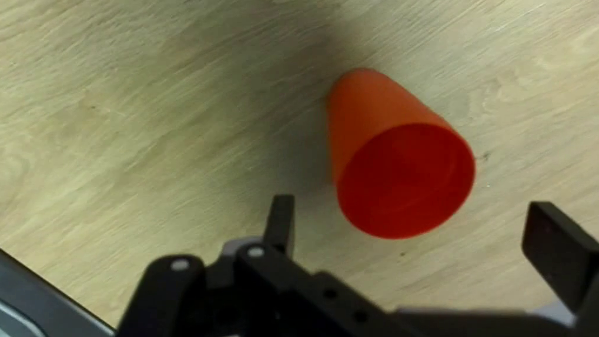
Roughly how far is pixel x=459, y=151 from pixel x=16, y=42 in the actual scene?
Options: 31 cm | 63 cm | 44 cm | 21 cm
31 cm
Pixel x=478, y=175: how much farther than pixel x=63, y=64?
Options: 5 cm | 2 cm | 3 cm | 9 cm
9 cm
Range to pixel x=520, y=297?
Options: 23 cm | 34 cm | 50 cm
50 cm
Estimate depth: pixel x=268, y=73.
Options: 34 cm | 51 cm
34 cm
Does pixel x=16, y=42 appear closer to the camera than pixel x=459, y=151 in this picture?
Options: Yes | No
No
In the actual world, pixel x=268, y=73 is how far from pixel x=520, y=297?
Options: 187 cm | 405 cm | 40 cm | 87 cm
40 cm
Depth of pixel x=208, y=196 from the viewer?
Options: 23 cm | 8 cm | 39 cm | 13 cm
39 cm
Pixel x=63, y=64 from pixel x=208, y=196, distance?
Options: 9 cm | 15 cm | 5 cm | 26 cm
15 cm
